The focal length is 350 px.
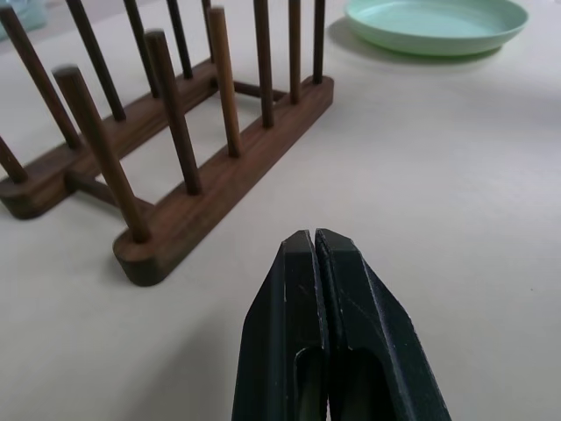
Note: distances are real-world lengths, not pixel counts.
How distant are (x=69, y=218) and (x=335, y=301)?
0.186 m

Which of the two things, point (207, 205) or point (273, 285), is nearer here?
point (273, 285)

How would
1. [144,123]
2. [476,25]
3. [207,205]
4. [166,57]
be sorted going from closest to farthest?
1. [166,57]
2. [207,205]
3. [144,123]
4. [476,25]

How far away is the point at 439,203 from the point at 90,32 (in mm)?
226

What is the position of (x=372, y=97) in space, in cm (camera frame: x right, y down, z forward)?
(7.5, -9.5, 28.5)

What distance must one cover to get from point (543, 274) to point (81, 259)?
0.729ft

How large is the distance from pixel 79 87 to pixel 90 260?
0.308ft

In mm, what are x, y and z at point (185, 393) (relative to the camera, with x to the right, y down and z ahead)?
(-35, 66, 126)

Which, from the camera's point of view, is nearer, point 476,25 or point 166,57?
point 166,57

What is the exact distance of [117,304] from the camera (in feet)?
0.509

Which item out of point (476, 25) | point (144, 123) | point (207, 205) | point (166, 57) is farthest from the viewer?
point (476, 25)

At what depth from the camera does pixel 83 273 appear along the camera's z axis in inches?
6.63

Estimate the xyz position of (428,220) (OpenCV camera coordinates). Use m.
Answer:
(0.078, 0.004, 0.184)

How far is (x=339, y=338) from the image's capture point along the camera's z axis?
61 mm

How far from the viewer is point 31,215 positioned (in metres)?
0.197

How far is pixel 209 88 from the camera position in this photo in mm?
296

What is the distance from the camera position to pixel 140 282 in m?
0.159

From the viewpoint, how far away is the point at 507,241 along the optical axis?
6.75 inches

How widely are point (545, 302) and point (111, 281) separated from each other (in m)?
0.195

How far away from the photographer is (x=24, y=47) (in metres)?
0.180

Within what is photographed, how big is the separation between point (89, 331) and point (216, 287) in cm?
5.5

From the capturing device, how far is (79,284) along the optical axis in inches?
6.44
